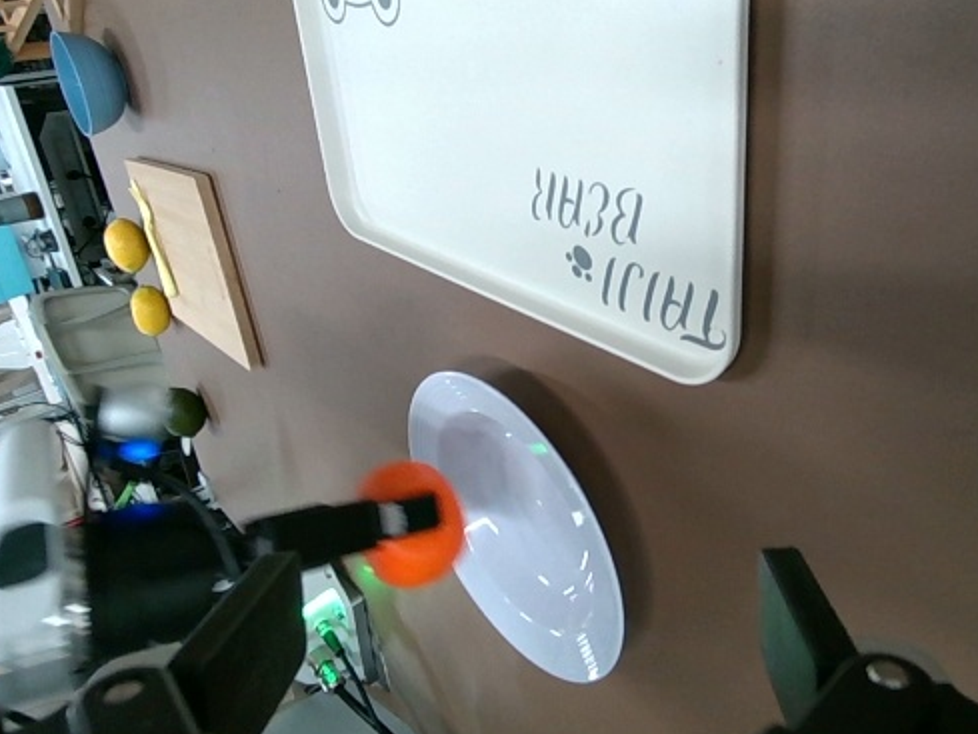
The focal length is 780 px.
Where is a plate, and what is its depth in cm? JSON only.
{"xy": [529, 569], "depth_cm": 54.3}
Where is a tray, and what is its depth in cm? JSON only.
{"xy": [543, 55], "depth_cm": 38.2}
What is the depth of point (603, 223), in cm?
38.7
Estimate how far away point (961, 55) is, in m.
0.241
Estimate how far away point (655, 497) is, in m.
0.430
